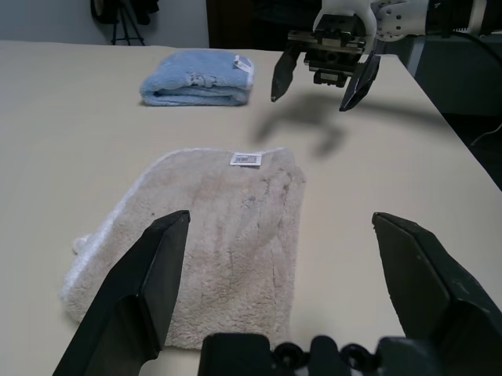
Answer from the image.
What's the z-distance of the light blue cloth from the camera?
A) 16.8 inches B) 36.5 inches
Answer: A)
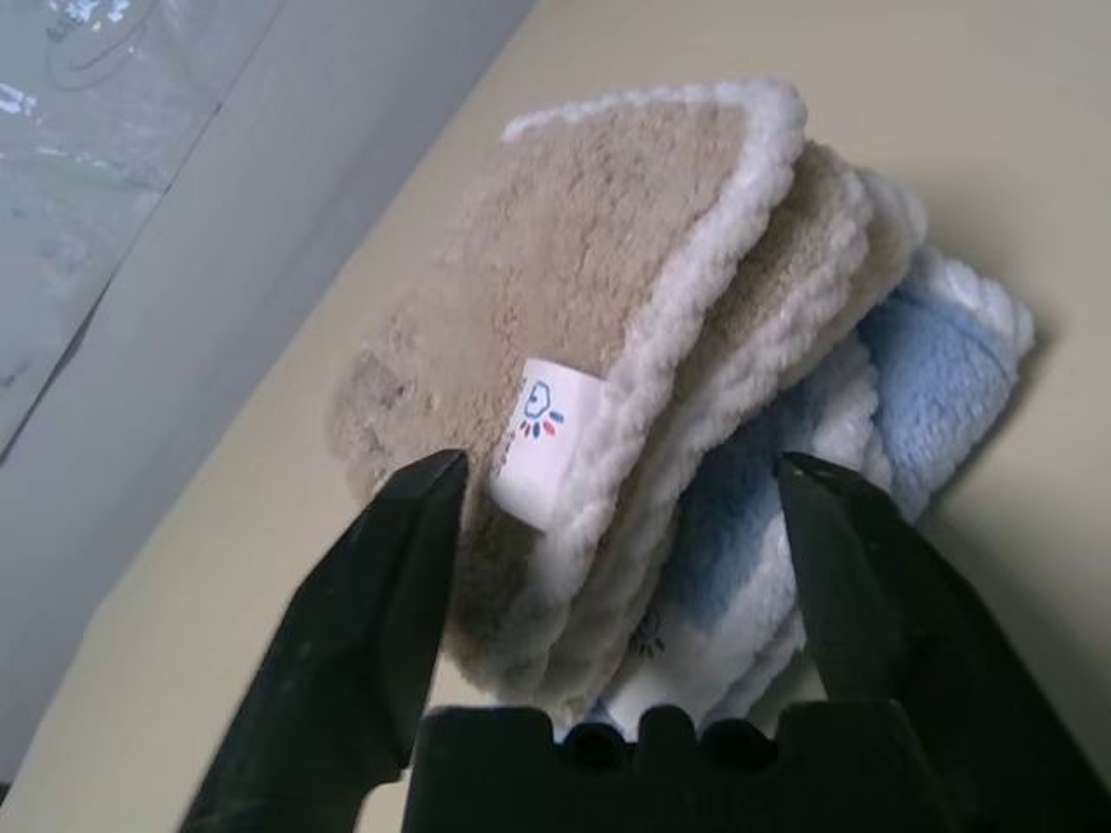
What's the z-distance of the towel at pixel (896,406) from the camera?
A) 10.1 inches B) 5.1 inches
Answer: B)
